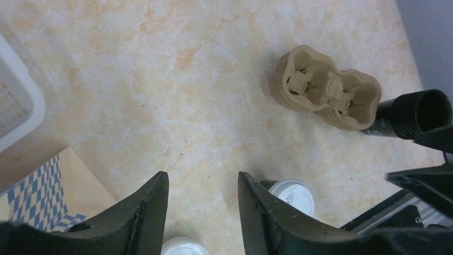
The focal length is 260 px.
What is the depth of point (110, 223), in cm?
7.7
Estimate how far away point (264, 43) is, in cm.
52.2
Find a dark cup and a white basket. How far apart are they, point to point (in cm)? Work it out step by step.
Dark cup: pixel (411, 114), depth ≈ 44.9 cm
White basket: pixel (8, 106), depth ≈ 39.9 cm
Gap across the image ≈ 66.7 cm
Depth gap = 44.9 - 39.9 = 5.0 cm
Straight-line distance = √(gap across the image² + depth gap²) = √(66.7² + 5.0²) = 66.9 cm
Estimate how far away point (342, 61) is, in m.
0.57
